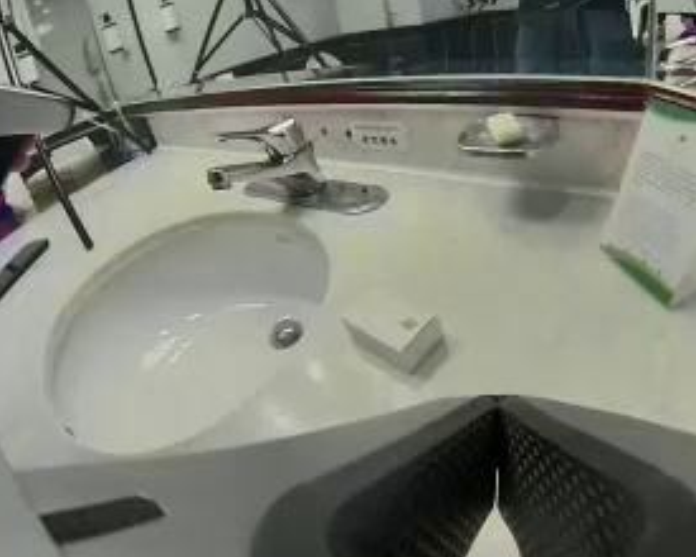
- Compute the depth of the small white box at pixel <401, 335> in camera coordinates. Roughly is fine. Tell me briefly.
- That's 0.28 m.
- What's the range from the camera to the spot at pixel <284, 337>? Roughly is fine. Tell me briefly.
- Roughly 0.60 m from the viewpoint.
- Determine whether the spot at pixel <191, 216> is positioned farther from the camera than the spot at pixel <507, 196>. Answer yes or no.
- yes
